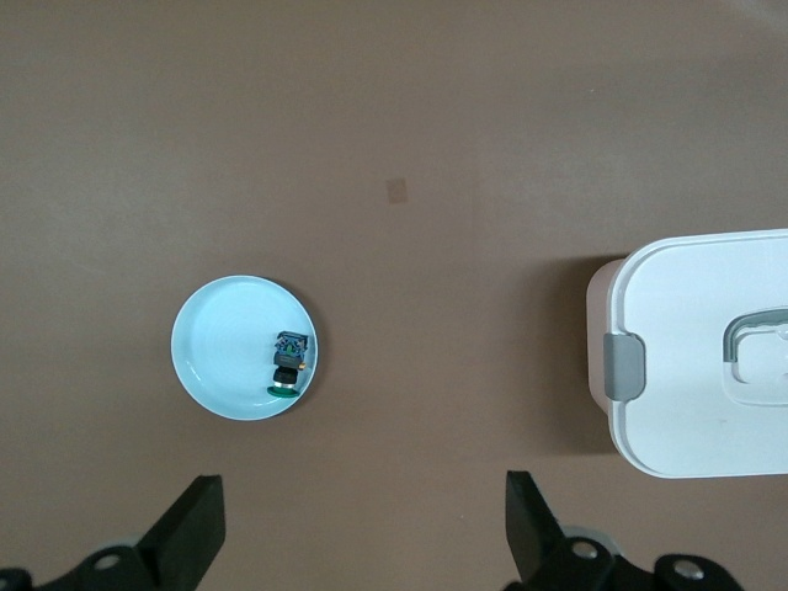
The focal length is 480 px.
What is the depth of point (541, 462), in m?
0.622
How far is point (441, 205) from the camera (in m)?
0.590
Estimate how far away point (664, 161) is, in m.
0.579
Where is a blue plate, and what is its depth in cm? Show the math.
Location: (222, 356)
Edges: (171, 348), (317, 348)
Size in the image = 317 - 171 = 146 px
Physical size: about 18.4 cm
Distance from the camera = focal length * physical size / size in the image = 480 * 18.4 / 146 = 60.5 cm
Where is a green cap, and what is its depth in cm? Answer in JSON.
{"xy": [288, 363], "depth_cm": 58.4}
